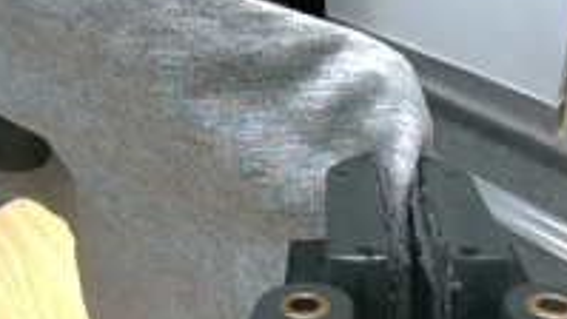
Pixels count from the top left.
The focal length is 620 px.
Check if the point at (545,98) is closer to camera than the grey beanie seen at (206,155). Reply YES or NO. NO
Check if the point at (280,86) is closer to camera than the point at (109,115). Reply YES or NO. YES
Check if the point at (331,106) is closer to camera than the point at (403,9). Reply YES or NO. YES
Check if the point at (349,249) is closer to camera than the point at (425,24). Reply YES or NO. YES
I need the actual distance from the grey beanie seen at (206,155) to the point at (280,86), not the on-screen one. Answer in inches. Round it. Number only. 1
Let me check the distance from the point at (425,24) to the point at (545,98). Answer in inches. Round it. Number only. 14
